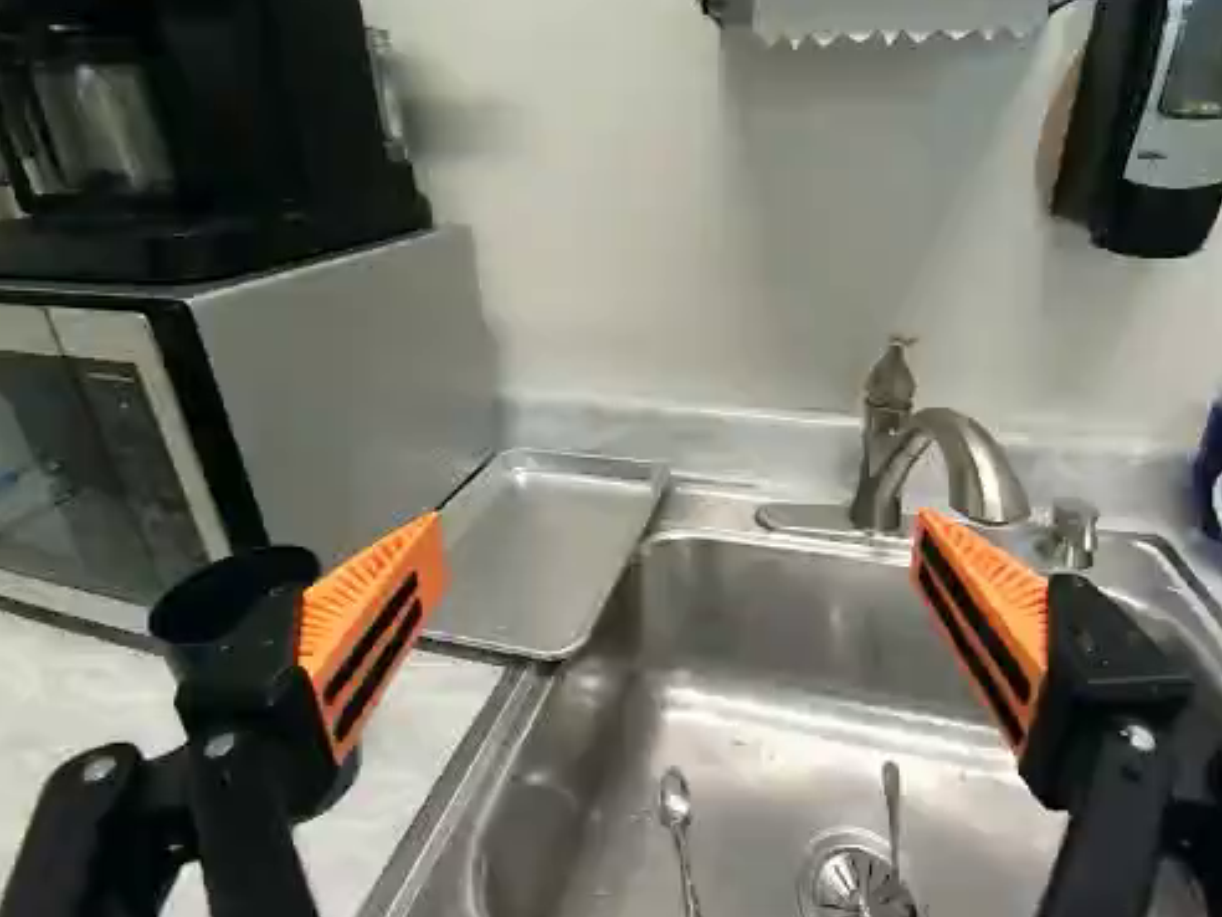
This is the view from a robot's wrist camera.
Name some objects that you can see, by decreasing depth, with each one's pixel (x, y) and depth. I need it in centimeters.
1. metal baking tray: [537, 542]; 67.0 cm
2. metal faucet: [984, 488]; 42.2 cm

